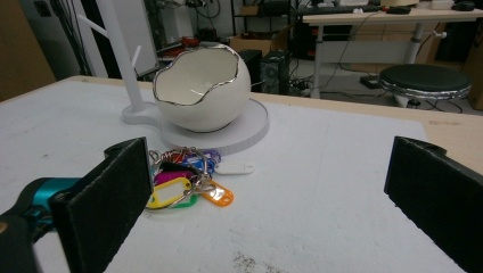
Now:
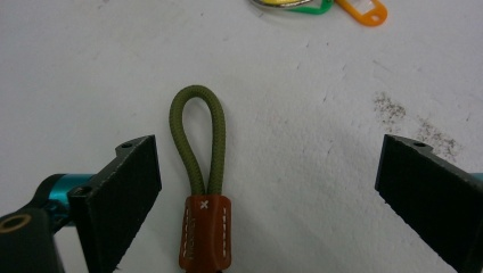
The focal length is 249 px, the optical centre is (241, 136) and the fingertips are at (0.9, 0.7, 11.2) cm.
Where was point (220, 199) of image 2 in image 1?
out of view
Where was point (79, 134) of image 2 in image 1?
out of view
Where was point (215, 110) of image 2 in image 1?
out of view
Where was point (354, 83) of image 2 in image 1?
[219, 250]
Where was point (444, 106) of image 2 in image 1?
[278, 249]
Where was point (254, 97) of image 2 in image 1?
out of view
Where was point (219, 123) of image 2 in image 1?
out of view
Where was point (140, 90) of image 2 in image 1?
out of view
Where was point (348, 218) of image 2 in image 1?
out of view
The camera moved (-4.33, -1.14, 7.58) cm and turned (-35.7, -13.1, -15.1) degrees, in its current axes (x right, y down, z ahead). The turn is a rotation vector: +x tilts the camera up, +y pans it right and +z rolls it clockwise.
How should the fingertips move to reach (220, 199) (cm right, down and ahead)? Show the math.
In image 1: out of view, so can't triangulate
Depth ≈ 12.2 cm
Right of the camera = (x - centre x) * depth / focal length = (220 - 241) * 12.2 / 249 = -1.0 cm
Down from the camera = (y - centre y) * depth / focal length = (199 - 136) * 12.2 / 249 = 3.1 cm
From the fingertips = (right, down, depth) - fingertips = (-1.0, 3.1, 12.2) - (0.9, 0.7, 11.2) = (-1.9, 2.4, 1.0) cm
Between the fingers? no
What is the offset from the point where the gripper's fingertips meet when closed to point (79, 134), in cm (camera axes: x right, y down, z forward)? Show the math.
In image 1: out of view, so can't triangulate
Depth ≈ 15.3 cm
Right of the camera = (x - centre x) * depth / focal length = (79 - 241) * 15.3 / 249 = -10.0 cm
Down from the camera = (y - centre y) * depth / focal length = (134 - 136) * 15.3 / 249 = -0.1 cm
From the fingertips = (right, down, depth) - fingertips = (-10.0, -0.1, 15.3) - (0.9, 0.7, 11.2) = (-10.9, -0.8, 4.1) cm
Between the fingers? no
